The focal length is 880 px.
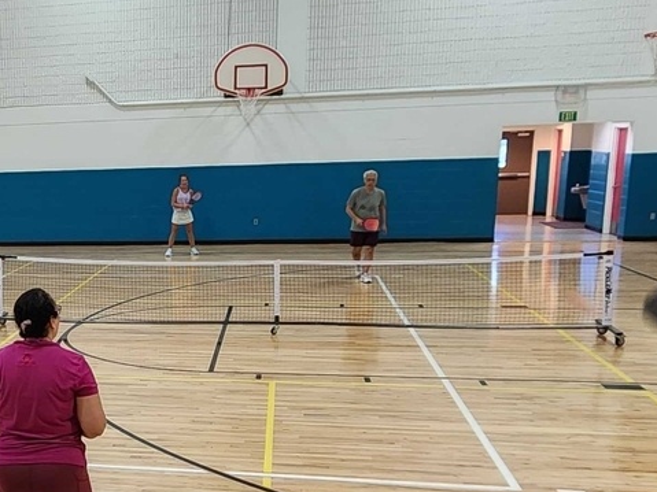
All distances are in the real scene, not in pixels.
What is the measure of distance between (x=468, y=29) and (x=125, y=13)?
783 centimetres

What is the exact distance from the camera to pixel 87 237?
869 inches

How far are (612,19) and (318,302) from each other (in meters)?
10.8

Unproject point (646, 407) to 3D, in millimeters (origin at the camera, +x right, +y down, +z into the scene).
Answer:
(2896, 1559, 8969)

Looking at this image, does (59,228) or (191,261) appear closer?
(191,261)

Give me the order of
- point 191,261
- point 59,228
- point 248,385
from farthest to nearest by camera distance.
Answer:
point 59,228 → point 191,261 → point 248,385

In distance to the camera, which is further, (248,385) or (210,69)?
(210,69)

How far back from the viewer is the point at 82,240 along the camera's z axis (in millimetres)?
22151

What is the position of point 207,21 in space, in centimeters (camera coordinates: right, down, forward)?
(-292, -525, 2128)

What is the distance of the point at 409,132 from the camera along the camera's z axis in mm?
21748

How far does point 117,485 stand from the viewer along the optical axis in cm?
630

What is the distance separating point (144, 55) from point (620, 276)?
11570 millimetres

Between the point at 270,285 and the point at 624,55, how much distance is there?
10184 mm

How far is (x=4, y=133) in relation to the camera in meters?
21.5

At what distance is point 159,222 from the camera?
2206 centimetres

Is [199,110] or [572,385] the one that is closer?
[572,385]

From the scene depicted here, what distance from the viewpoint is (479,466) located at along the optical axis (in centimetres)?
719

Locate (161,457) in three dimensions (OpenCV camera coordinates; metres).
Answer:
(-1.35, 1.72, 6.96)

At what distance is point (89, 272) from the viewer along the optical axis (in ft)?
57.9

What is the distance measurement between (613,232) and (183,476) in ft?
60.9

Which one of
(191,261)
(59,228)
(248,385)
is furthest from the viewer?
(59,228)

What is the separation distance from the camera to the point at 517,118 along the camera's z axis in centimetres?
2166

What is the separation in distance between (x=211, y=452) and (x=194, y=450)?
0.16 meters
